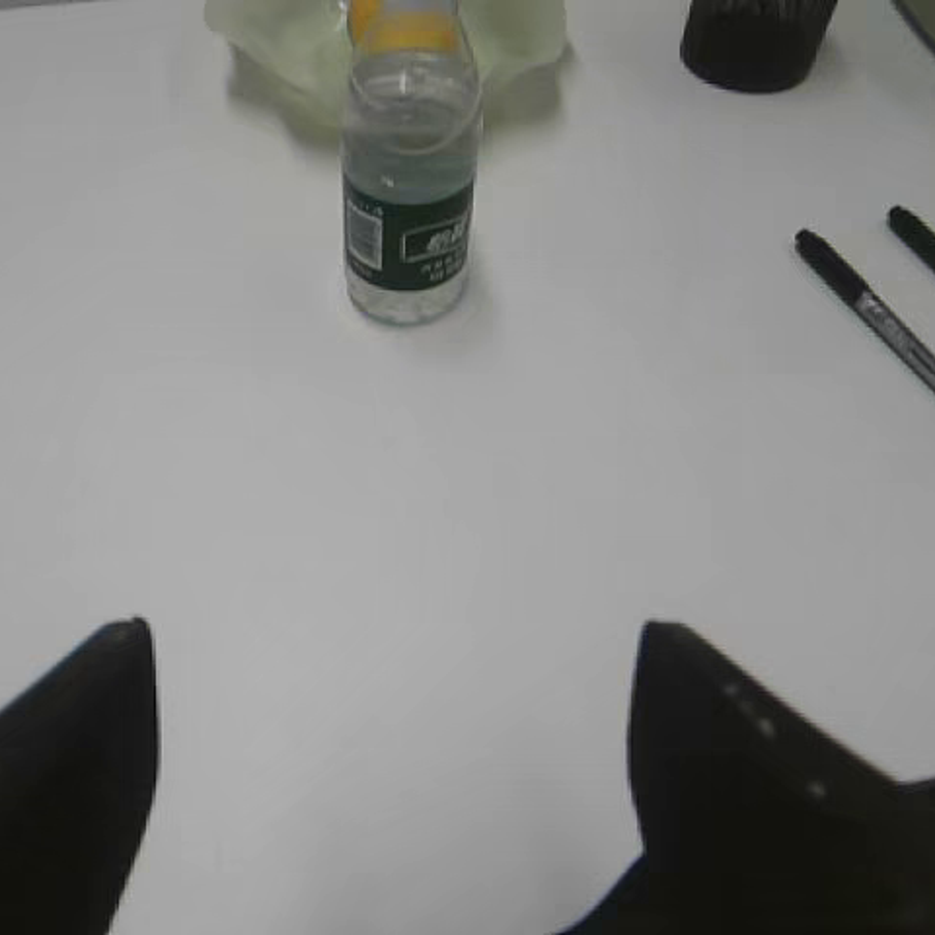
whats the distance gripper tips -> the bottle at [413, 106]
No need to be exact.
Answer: About 12 in from the bottle at [413, 106].
